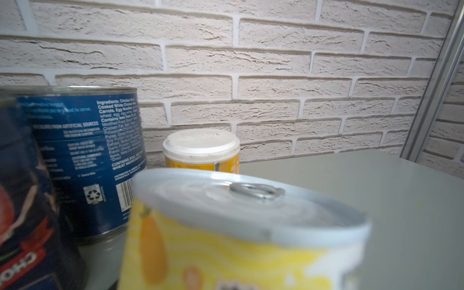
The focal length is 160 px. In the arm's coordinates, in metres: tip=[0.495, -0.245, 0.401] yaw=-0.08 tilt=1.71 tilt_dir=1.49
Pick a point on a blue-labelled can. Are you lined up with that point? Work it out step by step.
Blue-labelled can: at (86, 122)
Going straight down, the gripper lands at: (225, 289)
Offset right in the picture ~ -0.094 m
Offset up in the picture ~ 0.037 m
Picture right, in the arm's axes = (cos(yaw), sin(yaw)) = (cos(-0.08), sin(-0.08)) = (0.997, -0.080)
Picture up, in the arm's axes = (-sin(yaw), cos(yaw)) = (0.080, 0.997)
Move = offset right * picture right + offset up * picture up = -0.094 * (0.997, -0.080) + 0.037 * (0.080, 0.997) = (-0.091, 0.044) m
Goal = tip + move = (0.495, -0.245) + (-0.091, 0.044) = (0.404, -0.201) m
Distance to move = sqrt((-0.091)**2 + 0.044**2) = 0.101 m
Lined up (within 0.02 m)? 0.101 >= 0.02, so no
